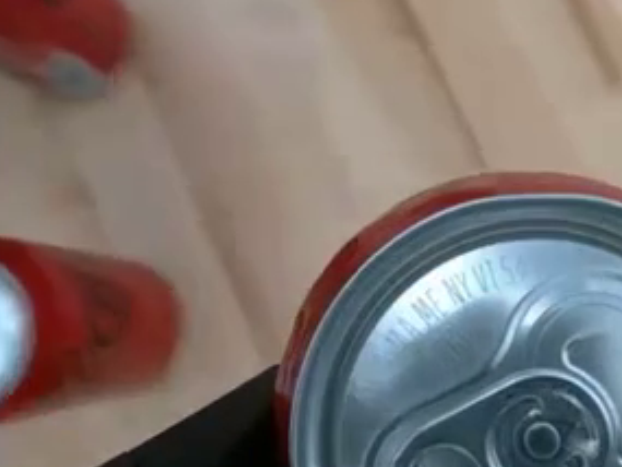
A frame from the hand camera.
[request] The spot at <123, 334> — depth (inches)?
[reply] The depth is 11.7 inches.
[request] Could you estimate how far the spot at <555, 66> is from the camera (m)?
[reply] 0.342 metres or so.
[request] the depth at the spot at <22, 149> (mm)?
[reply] It's about 391 millimetres away.
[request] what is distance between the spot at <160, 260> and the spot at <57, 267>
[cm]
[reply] Estimated: 10.1 centimetres.
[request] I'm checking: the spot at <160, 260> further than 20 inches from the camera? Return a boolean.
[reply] False
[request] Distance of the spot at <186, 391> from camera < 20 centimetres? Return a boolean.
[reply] False
